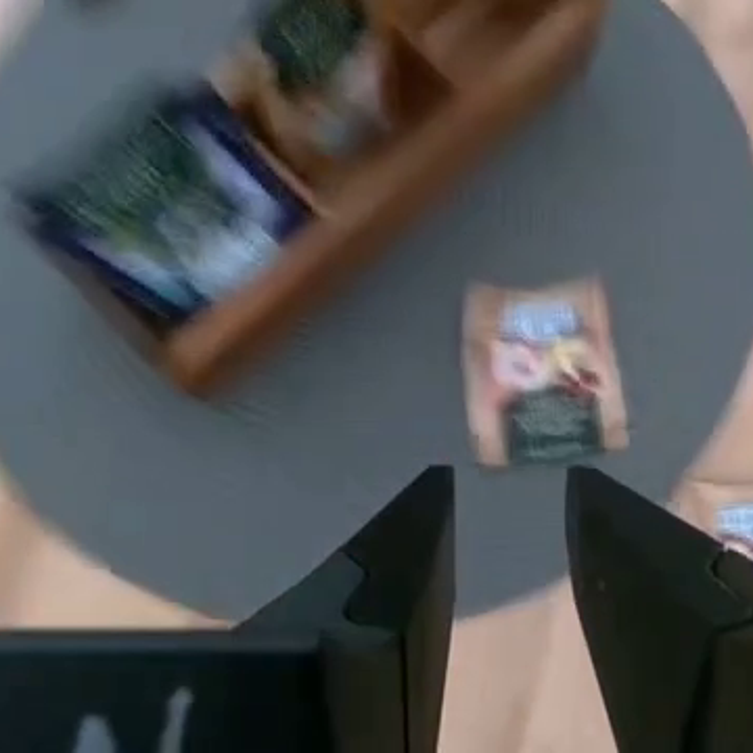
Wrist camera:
How broad is the beige-orange tea packet @ (544,400)? (Unit: centimeters)
6.6

Can I get the width of the small dark-faced tea packet @ (168,208)? (Unit: centimeters)
7.1

Which one is less deep in the scene, the beige-orange tea packet @ (544,400) or the small dark-faced tea packet @ (168,208)?
small dark-faced tea packet

The beige-orange tea packet @ (544,400) from the small dark-faced tea packet @ (168,208), distance? (Unit: centimeters)
16.4

